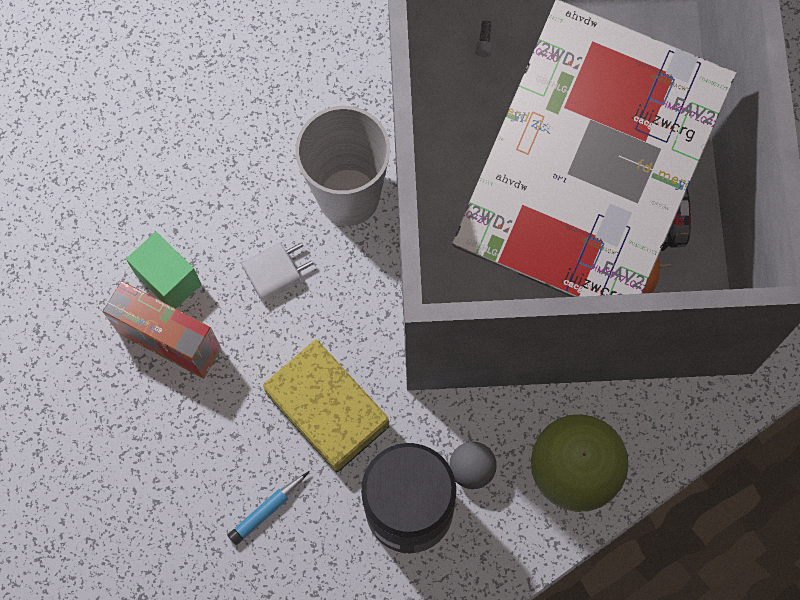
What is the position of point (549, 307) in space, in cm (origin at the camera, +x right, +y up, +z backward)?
(10.8, -0.5, -108.8)

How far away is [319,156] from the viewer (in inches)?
51.30

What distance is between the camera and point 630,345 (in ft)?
3.876

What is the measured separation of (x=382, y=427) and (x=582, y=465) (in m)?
0.174

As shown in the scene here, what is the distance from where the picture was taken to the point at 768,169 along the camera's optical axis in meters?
1.159

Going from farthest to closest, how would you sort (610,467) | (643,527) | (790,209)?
(643,527) → (610,467) → (790,209)

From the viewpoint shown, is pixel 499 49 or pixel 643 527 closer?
pixel 499 49

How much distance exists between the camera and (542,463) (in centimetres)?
121.7

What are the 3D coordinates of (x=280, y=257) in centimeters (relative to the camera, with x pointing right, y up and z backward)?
(-10.4, 3.7, -131.1)

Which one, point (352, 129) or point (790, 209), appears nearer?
point (790, 209)

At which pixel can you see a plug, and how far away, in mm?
[273, 271], 1307 mm

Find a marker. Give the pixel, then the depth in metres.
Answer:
(264, 511), 1.257 metres

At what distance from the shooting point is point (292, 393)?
1.264 meters

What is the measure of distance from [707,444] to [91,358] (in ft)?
1.762

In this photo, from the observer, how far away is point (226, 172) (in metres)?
1.356

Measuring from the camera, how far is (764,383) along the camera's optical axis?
129.5cm

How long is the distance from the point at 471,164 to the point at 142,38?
33.0 centimetres

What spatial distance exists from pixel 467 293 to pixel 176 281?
0.830 feet

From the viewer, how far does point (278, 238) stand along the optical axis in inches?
52.65
